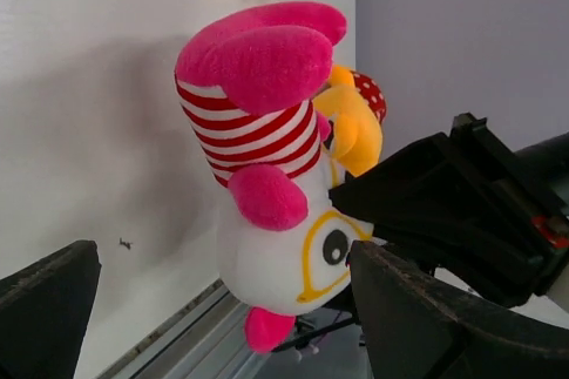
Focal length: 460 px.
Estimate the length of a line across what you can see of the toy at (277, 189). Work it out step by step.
True size ≈ 16.4 cm
Opposite edges: (255, 7), (294, 319)
Apparent size = √((294 − 255)² + (319 − 7)²) = 314 px
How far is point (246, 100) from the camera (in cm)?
19.4
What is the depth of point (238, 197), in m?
0.224
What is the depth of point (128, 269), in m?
0.293
